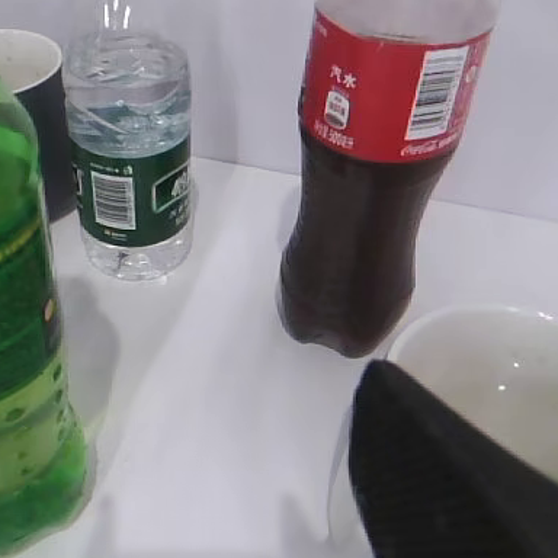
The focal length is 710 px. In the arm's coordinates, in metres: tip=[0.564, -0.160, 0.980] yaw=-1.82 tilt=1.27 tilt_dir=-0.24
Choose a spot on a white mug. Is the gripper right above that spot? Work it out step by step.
White mug: pixel (525, 385)
Where the gripper would land: below the picture
Error right in the picture ≈ 0.114 m
Error up in the picture ≈ 0.071 m
Picture right, in the arm's axes = (cos(yaw), sin(yaw)) = (cos(-1.82), sin(-1.82)) = (-0.247, -0.969)
Picture up, in the arm's axes = (-sin(yaw), cos(yaw)) = (0.969, -0.247)
Move = error right * picture right + error up * picture up = 0.114 * (-0.247, -0.969) + 0.071 * (0.969, -0.247) = (0.041, -0.128) m
Target = tip + move = (0.564, -0.160) + (0.041, -0.128) = (0.605, -0.288) m
Length of the move = sqrt(0.041^2 + (-0.128)^2) = 0.134 m
Lined up (within 0.02 m)? 0.134 >= 0.02, so no
